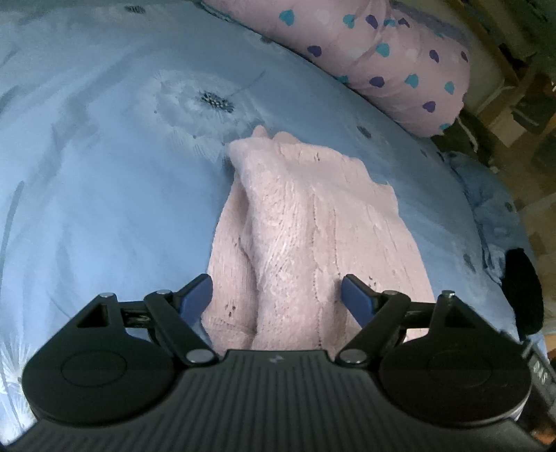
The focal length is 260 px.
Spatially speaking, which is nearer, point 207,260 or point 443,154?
point 207,260

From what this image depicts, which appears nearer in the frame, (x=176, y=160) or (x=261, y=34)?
(x=176, y=160)

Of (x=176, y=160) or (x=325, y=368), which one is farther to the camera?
(x=176, y=160)

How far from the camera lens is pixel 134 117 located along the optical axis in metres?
0.23

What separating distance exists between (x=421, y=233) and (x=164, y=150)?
0.42 metres

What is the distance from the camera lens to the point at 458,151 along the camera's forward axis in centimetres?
93.1

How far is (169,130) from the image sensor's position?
0.793 ft

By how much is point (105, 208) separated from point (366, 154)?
44.9 centimetres

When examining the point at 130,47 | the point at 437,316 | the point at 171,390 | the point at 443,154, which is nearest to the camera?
the point at 171,390

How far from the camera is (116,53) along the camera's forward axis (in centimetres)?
26.4

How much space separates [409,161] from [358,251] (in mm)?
548

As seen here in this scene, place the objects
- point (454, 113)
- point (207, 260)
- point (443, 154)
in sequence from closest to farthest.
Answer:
point (207, 260) → point (454, 113) → point (443, 154)

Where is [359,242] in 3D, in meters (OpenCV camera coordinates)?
(0.062, 0.018, 0.190)

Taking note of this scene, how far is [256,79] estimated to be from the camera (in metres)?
0.41

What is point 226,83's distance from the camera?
35.2 cm

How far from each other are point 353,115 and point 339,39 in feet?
0.73

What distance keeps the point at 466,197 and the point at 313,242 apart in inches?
36.71

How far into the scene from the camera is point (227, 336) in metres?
0.15

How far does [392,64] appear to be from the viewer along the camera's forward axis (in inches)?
22.53

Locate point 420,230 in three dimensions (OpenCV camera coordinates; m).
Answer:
(0.258, 0.022, 0.418)

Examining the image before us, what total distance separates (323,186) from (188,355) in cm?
17.4

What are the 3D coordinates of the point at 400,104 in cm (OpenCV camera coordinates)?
(36.8, -34.3, 66.5)

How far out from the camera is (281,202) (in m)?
0.17
